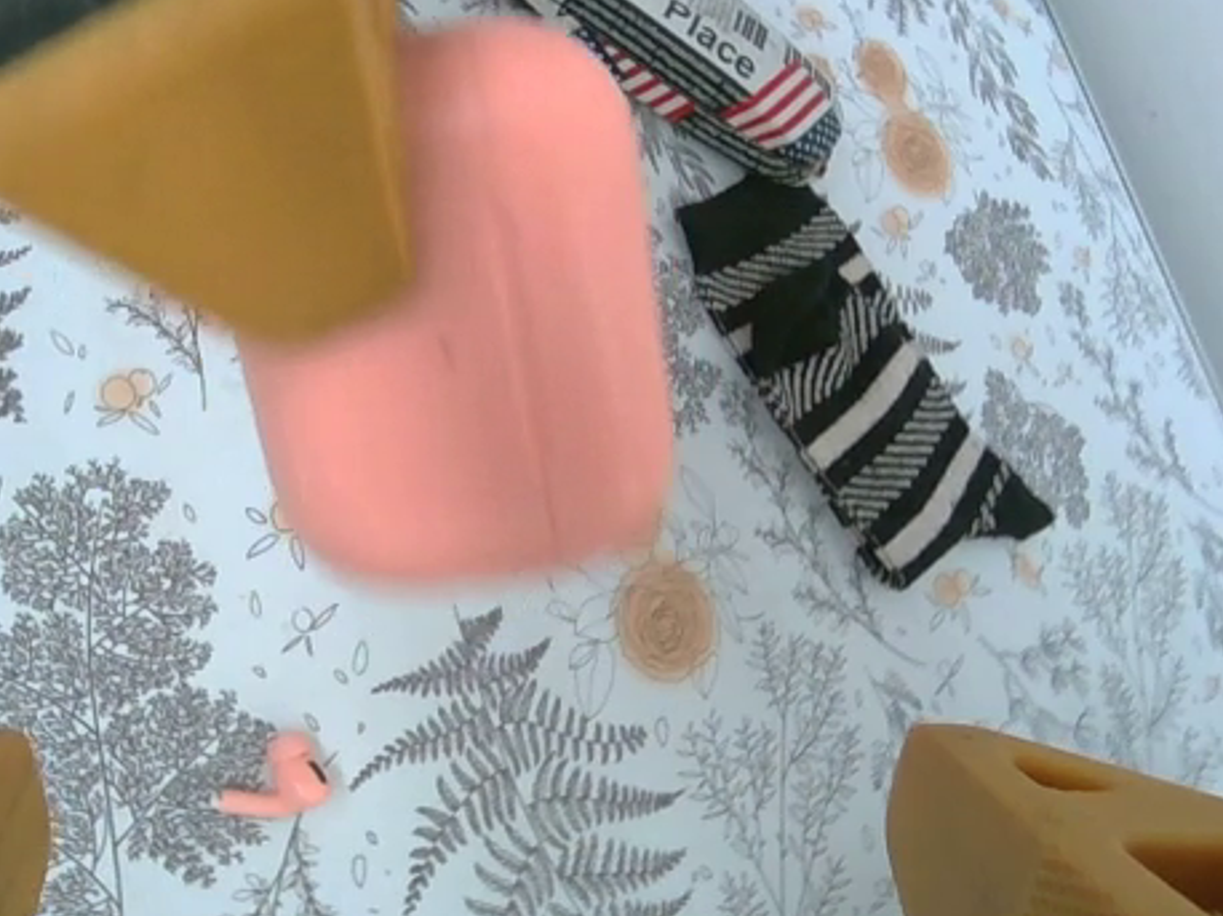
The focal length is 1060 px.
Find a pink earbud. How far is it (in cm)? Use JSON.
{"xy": [297, 783], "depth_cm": 29.0}
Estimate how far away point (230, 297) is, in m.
0.09
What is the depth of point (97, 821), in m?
0.28
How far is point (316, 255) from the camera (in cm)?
9.3
